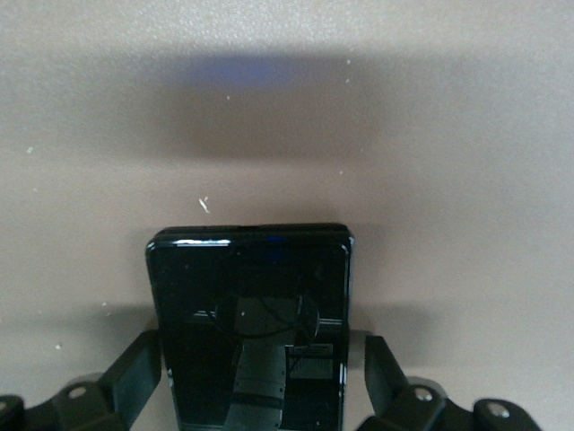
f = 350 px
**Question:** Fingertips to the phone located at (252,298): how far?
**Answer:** About 5.1 cm from the phone located at (252,298).

